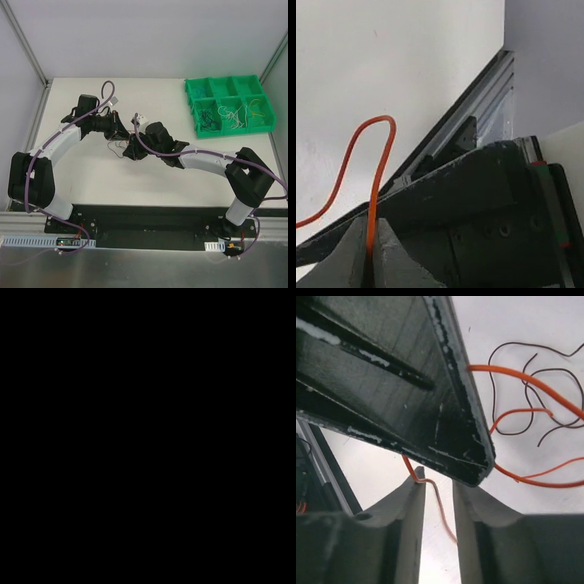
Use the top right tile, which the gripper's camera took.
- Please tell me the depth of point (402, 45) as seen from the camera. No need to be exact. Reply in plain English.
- Roughly 47 cm.
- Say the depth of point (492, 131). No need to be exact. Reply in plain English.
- Estimated at 81 cm.
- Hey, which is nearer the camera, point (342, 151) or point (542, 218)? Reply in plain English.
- The nearer one is point (542, 218).
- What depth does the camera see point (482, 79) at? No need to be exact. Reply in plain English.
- Roughly 74 cm.
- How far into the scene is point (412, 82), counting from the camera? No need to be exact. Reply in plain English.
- 51 cm from the camera.
